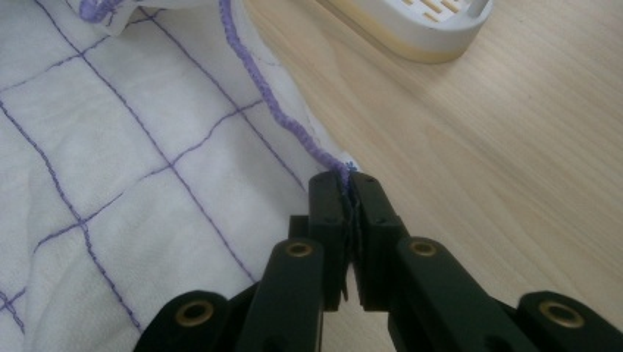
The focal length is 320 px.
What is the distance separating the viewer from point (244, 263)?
4.55 inches

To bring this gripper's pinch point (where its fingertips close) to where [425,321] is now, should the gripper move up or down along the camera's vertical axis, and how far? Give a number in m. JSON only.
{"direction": "down", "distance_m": 0.019}

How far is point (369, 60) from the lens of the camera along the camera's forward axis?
190 mm

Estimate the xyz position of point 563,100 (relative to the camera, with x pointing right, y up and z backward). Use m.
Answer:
(0.149, 0.045, -0.187)

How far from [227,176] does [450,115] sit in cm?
12.5

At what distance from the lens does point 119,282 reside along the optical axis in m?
0.103

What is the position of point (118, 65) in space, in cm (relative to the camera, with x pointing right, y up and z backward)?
(-10.1, 5.8, -16.7)

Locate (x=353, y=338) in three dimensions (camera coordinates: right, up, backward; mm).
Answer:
(17, -66, -129)

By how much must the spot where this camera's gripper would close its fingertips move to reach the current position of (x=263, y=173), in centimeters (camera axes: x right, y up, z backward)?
(-2.9, 0.7, -2.8)

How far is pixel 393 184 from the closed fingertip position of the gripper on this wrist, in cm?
5.6

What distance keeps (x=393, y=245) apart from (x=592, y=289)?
13.2cm

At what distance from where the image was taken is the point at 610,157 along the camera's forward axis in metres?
0.173

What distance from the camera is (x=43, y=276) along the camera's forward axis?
10.5 cm

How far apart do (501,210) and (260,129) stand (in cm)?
12.4

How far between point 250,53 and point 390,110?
0.261 feet

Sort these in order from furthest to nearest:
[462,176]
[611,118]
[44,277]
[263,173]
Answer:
[611,118]
[462,176]
[263,173]
[44,277]

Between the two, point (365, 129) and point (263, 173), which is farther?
point (365, 129)

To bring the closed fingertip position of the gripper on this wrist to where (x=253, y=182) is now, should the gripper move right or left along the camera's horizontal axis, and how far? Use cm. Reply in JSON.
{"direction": "left", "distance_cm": 3.3}

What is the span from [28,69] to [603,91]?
0.326 meters

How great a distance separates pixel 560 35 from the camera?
0.210 meters

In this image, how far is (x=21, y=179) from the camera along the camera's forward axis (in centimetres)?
13.6

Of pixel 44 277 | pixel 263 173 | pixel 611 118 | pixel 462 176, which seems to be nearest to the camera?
pixel 44 277

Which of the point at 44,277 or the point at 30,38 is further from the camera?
the point at 30,38

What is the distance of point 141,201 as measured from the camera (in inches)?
4.88

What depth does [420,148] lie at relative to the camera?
167 mm

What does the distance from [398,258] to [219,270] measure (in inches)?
2.71
